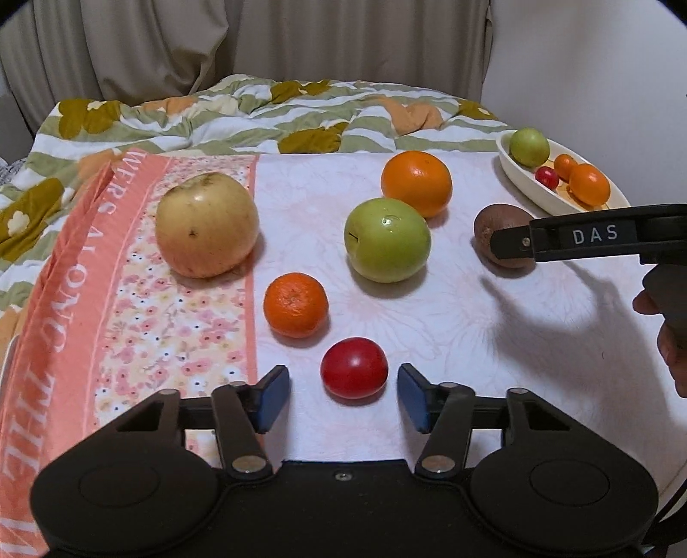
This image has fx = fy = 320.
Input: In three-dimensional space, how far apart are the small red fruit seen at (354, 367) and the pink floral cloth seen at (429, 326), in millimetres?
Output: About 65 millimetres
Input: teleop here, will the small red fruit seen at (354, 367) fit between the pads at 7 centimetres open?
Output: Yes
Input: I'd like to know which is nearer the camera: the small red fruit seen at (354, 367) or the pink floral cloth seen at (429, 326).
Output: The small red fruit
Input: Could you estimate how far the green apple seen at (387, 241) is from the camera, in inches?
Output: About 7.0 inches
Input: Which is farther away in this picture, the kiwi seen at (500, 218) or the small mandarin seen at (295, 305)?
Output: The kiwi
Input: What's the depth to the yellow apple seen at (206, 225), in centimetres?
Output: About 17.2 centimetres
